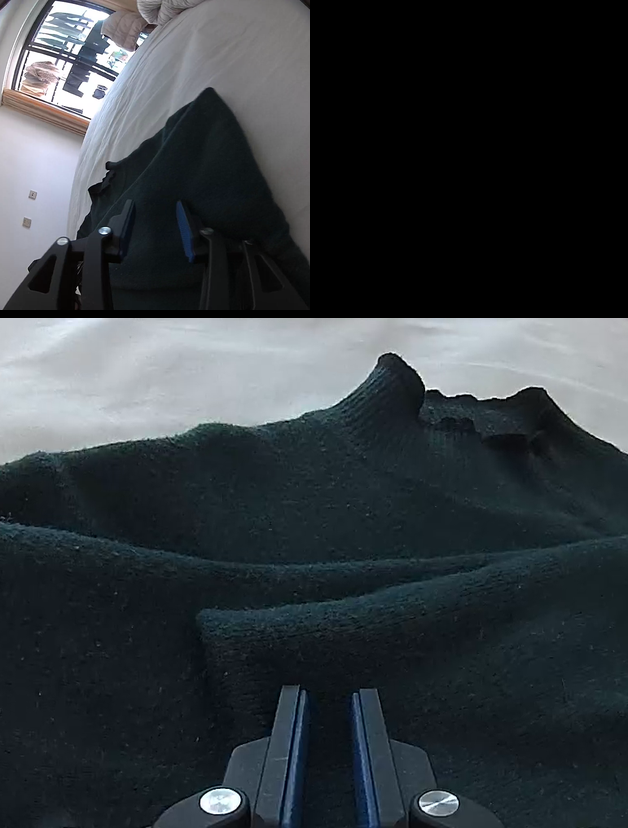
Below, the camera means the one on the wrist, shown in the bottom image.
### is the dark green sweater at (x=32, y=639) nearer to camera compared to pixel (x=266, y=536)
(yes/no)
yes

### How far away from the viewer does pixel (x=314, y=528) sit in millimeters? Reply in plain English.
Estimated at 165 mm.

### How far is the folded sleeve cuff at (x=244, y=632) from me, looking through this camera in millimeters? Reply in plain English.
I'd say 124 mm.

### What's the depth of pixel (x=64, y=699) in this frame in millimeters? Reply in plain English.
Close to 105 mm.

